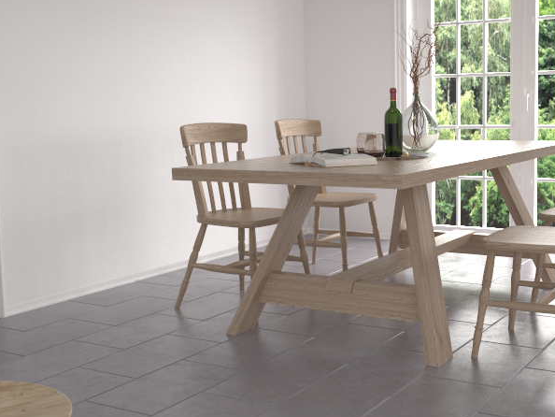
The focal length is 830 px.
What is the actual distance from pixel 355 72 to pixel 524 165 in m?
1.38

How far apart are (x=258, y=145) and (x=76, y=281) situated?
179 centimetres

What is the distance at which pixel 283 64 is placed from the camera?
234 inches

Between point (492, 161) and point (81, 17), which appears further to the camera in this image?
point (81, 17)

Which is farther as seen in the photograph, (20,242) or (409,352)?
(20,242)

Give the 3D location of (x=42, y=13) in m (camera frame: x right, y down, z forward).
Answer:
(-1.16, -0.96, 4.18)

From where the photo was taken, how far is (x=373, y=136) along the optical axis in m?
3.49

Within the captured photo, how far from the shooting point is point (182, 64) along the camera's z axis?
5.05 m

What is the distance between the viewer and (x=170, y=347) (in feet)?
11.4

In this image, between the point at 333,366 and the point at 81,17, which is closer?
the point at 333,366

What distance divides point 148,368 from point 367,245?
9.16 ft

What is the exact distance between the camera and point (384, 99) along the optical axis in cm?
584

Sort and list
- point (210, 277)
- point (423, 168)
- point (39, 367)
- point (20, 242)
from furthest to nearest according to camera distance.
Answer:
point (210, 277) → point (20, 242) → point (39, 367) → point (423, 168)

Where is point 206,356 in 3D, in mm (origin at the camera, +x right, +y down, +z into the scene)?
(-277, 587, 3324)

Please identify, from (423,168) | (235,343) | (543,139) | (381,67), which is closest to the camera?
(423,168)

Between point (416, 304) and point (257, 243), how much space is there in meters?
2.65

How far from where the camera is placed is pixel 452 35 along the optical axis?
572 centimetres

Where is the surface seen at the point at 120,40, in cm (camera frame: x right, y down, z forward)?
(-86, -92, 462)

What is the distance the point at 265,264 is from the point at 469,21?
2.88m

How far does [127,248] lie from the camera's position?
15.6 ft

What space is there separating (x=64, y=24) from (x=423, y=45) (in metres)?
2.63

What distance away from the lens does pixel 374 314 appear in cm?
332

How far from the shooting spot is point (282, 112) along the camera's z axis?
597 centimetres
